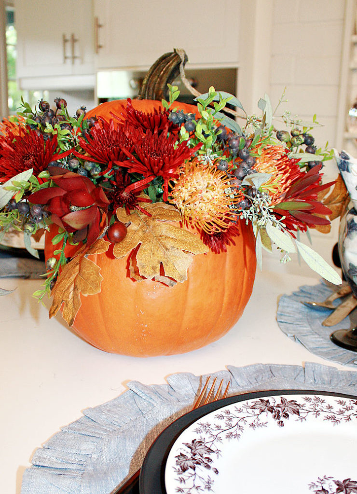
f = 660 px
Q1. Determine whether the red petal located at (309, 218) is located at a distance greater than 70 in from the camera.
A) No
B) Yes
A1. A

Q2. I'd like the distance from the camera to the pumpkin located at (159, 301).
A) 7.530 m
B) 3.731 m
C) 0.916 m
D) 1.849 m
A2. C

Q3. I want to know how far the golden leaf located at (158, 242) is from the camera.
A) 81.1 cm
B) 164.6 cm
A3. A

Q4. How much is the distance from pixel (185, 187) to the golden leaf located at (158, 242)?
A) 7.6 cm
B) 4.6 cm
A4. A

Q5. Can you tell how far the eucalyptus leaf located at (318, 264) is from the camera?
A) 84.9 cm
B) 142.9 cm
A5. A

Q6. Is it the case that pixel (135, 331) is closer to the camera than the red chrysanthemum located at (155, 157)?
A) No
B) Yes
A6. A

